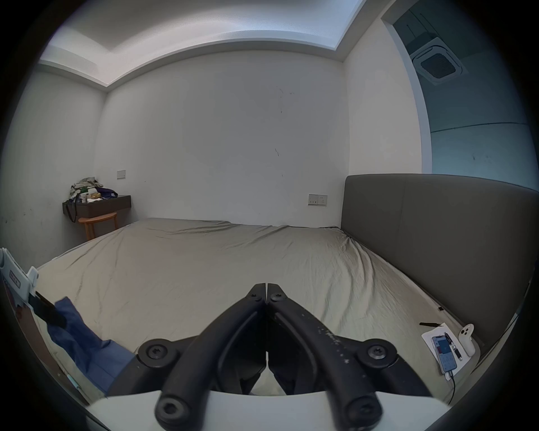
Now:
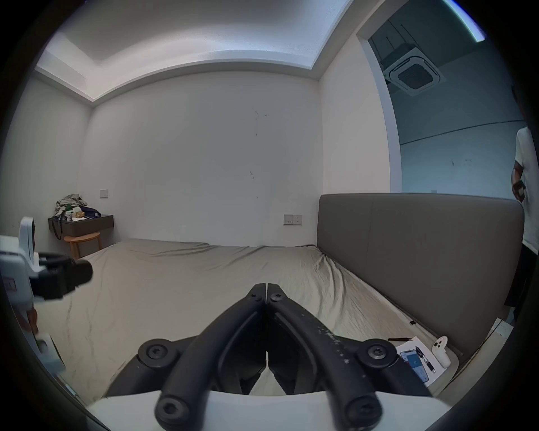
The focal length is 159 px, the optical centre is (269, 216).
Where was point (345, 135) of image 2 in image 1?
[373, 115]
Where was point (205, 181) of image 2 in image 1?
[227, 158]
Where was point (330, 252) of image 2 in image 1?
[355, 235]
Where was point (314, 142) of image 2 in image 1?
[340, 122]
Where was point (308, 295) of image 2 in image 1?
[338, 276]
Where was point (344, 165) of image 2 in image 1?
[372, 146]
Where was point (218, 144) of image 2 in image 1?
[241, 121]
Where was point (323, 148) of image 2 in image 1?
[349, 128]
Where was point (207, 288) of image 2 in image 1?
[231, 265]
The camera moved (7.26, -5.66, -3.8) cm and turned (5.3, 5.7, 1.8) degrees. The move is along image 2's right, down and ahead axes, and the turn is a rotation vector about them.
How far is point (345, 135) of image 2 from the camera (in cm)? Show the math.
Match in image 1: (373, 115)
Lens distortion: too large to triangulate
Estimated depth ~ 104.9 cm
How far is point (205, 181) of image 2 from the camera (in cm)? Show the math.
Match in image 1: (227, 158)
Lens distortion: small
Corrected for the turn = (227, 158) rotated by (-5.3, -5.7, -1.8) degrees = (209, 174)
Shift in y = 174 - 181 = -7 px, too small to triangulate
Estimated depth ~ 135.2 cm
